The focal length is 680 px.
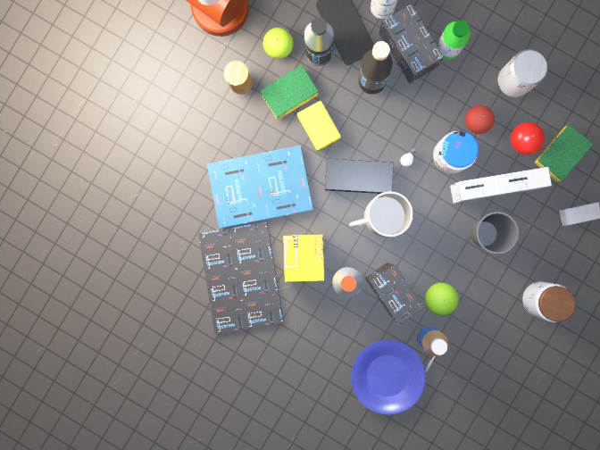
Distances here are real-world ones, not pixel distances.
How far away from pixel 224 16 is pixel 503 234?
0.720m

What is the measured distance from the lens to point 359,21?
4.752 ft

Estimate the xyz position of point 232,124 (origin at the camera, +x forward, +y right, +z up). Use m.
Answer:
(1.460, -0.145, 0.217)

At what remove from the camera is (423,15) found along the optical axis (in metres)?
1.452

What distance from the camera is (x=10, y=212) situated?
1472 millimetres

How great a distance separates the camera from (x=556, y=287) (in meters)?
1.314

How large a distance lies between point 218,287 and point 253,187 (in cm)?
22.5

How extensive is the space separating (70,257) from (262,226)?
16.50 inches

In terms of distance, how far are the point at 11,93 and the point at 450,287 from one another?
103.0 cm

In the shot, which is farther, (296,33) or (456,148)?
(296,33)

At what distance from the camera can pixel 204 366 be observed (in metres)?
1.447

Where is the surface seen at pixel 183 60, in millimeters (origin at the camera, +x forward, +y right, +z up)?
(1468, -252, 357)

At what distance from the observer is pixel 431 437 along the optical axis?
56.13 inches

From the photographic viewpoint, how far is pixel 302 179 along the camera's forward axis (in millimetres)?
1430

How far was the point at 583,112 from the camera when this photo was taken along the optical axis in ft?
4.704
